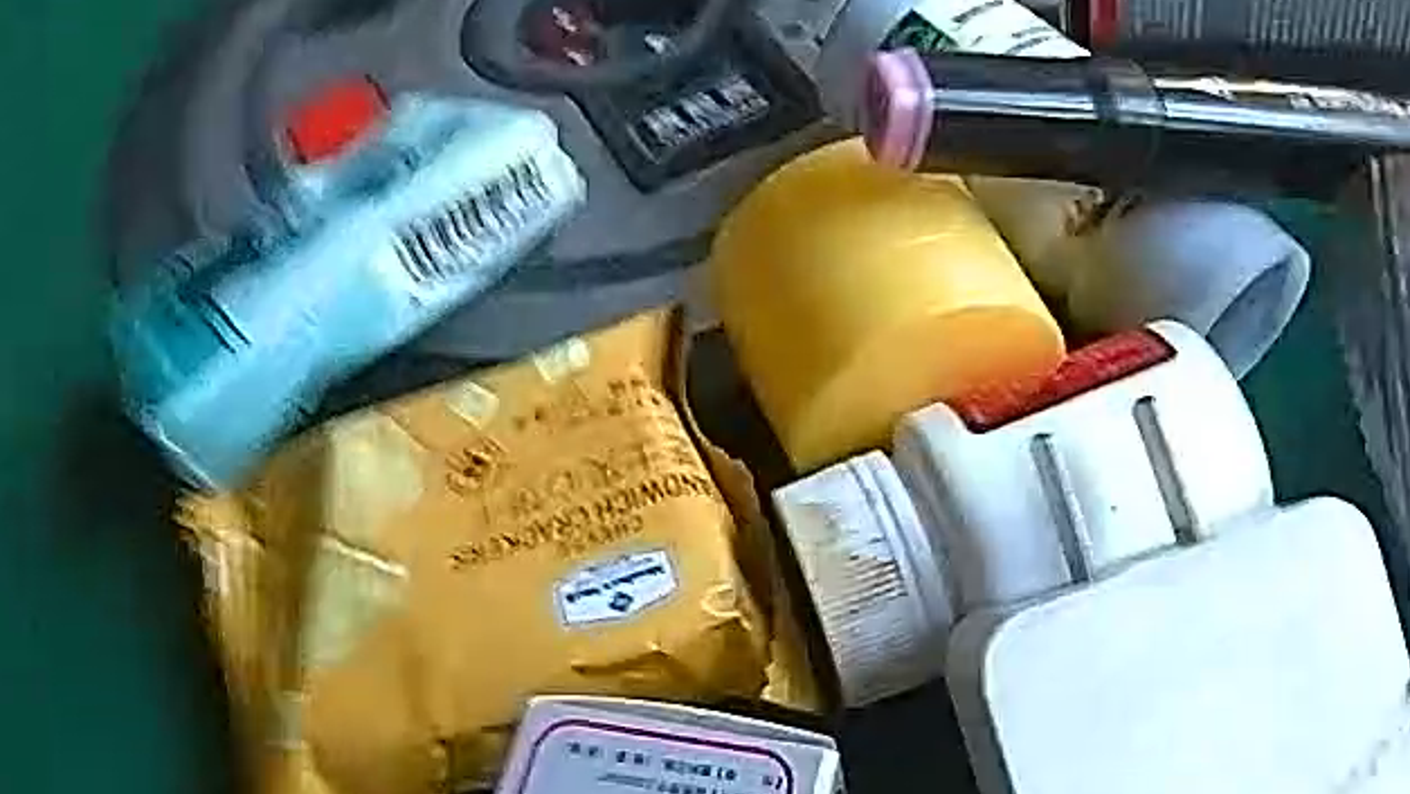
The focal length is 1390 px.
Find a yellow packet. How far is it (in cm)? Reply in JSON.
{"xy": [466, 585], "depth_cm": 16.7}
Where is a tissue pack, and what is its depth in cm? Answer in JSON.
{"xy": [331, 271], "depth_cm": 20.8}
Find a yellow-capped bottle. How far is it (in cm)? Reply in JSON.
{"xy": [882, 293], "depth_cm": 16.3}
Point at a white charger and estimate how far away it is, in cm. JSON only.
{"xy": [1208, 743], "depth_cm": 12.3}
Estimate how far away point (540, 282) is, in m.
0.230
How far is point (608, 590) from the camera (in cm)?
16.3
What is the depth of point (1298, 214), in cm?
17.4
